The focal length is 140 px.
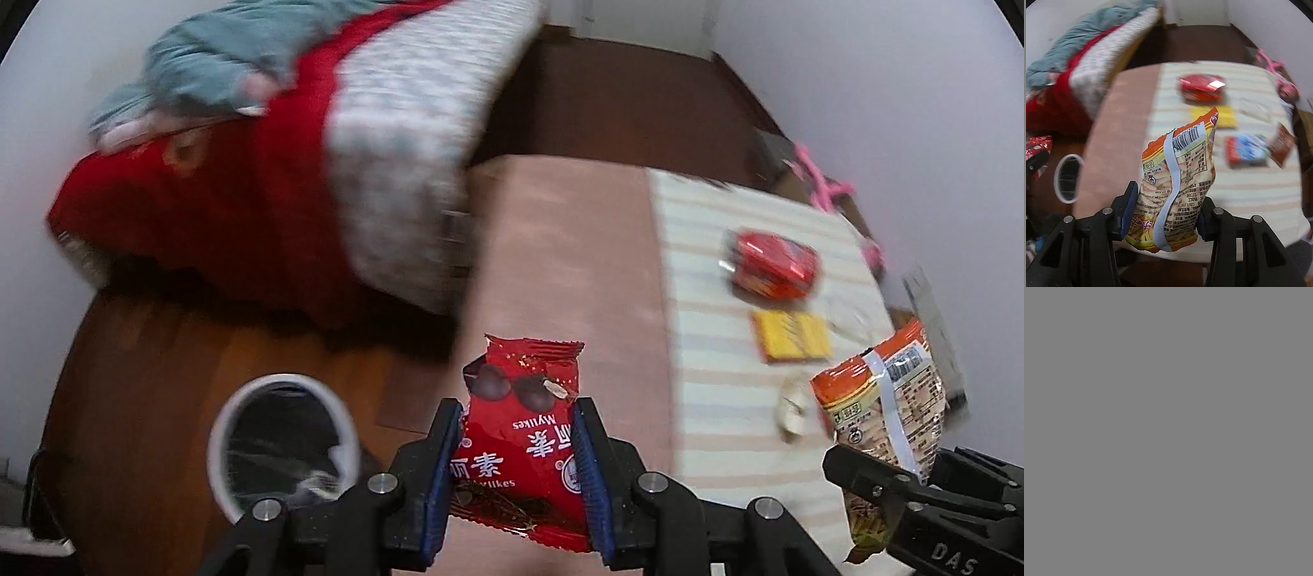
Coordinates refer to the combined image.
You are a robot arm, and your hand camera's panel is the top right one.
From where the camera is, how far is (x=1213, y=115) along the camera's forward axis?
9.5 centimetres

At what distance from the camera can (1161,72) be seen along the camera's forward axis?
43.0 centimetres

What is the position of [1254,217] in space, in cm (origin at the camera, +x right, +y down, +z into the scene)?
(5.3, 4.4, 6.3)

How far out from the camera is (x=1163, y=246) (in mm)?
72

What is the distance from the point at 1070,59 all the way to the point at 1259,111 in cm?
117.7

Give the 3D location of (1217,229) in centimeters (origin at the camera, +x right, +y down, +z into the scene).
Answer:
(2.8, 4.8, 6.3)

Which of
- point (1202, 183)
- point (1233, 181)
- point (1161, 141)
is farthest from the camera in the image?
point (1233, 181)

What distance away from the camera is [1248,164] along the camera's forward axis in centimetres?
25.8

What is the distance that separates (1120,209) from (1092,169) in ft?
0.988

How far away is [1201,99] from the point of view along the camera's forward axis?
12.43 inches

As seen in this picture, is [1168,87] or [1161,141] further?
[1168,87]

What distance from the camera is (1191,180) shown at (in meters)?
0.082

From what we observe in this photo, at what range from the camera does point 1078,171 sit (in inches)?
26.31

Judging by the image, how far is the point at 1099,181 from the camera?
300 millimetres

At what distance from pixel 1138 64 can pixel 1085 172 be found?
1294mm

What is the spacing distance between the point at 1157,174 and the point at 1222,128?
0.254 m

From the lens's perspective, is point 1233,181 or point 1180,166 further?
point 1233,181
